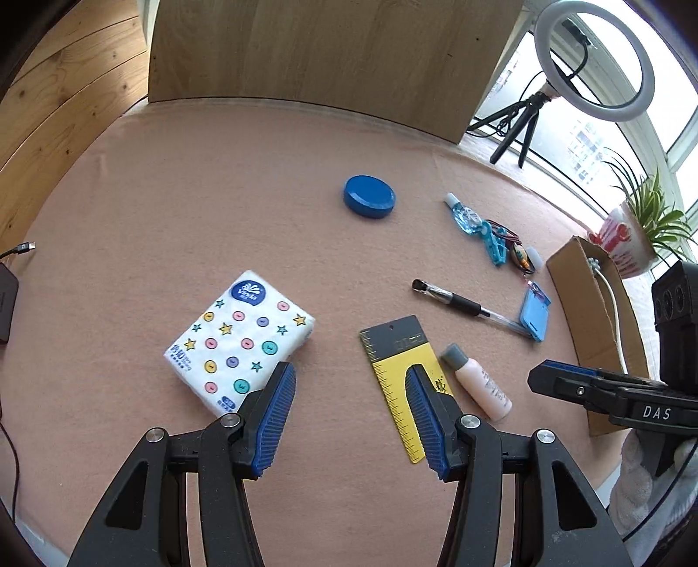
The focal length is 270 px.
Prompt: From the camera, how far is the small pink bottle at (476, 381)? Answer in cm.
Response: 17.3 cm.

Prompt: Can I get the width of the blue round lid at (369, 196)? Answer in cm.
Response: 4.9 cm.

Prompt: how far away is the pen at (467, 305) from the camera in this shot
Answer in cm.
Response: 21.3 cm.

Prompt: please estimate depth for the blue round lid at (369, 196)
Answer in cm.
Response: 23.4 cm.

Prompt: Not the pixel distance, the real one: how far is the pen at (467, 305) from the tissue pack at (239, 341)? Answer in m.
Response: 0.178 m.

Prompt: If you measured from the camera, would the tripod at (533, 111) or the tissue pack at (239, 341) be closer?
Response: The tissue pack.

